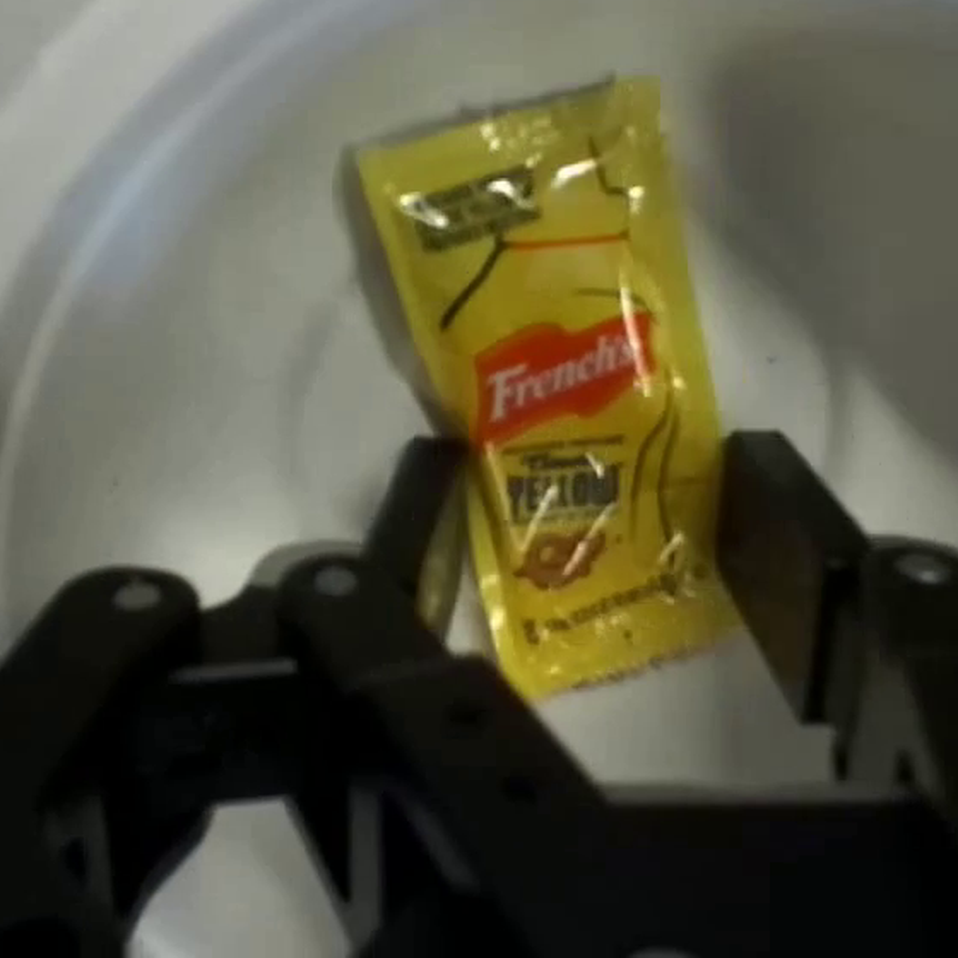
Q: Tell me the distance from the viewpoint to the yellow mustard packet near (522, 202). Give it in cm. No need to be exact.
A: Looks like 16 centimeters.
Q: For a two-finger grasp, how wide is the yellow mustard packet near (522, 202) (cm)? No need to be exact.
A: Around 3 centimeters across.
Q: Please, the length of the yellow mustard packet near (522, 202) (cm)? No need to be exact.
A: 8 centimeters or so.
